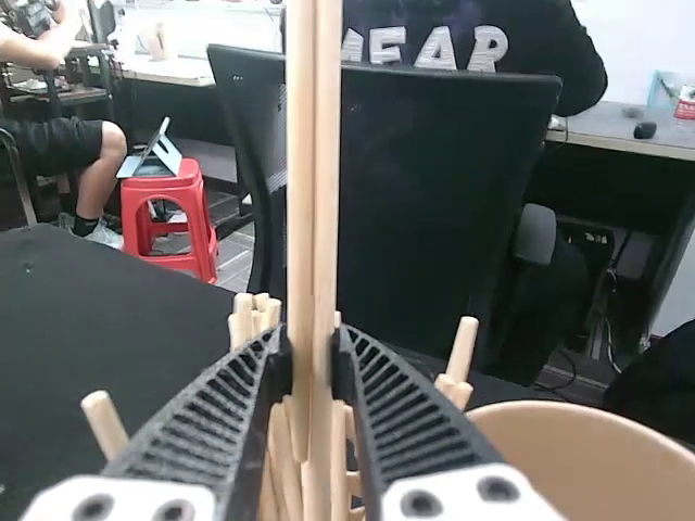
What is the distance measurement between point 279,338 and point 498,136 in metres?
0.482

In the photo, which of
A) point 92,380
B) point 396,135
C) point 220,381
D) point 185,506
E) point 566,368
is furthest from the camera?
point 566,368

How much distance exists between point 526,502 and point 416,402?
30 mm

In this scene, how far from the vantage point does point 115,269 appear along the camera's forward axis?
502 mm

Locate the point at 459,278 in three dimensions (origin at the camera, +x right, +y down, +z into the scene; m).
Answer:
(0.153, 0.030, 0.639)

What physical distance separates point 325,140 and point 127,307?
392 mm

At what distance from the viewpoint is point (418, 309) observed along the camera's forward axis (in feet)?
2.238

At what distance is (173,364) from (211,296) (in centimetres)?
8.8

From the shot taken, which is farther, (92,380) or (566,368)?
(566,368)

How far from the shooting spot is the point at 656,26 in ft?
5.026

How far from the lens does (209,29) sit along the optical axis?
218.4 centimetres

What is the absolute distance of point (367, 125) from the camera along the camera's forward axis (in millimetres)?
586

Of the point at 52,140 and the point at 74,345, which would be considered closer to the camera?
the point at 74,345

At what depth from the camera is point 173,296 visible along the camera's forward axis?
460 mm

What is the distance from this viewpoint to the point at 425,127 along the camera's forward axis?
564mm

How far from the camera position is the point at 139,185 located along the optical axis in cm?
147.4

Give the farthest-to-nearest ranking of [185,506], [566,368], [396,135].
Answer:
[566,368] > [396,135] > [185,506]

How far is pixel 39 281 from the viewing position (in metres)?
0.485

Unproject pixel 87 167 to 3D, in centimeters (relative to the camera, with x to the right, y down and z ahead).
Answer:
(-85.1, -29.3, 165.9)

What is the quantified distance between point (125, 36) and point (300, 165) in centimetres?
250.8

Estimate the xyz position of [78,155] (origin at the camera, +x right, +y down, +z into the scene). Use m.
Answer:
(-0.856, -0.323, 1.612)

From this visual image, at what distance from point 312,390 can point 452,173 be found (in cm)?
48.5

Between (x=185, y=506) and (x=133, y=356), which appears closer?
(x=185, y=506)
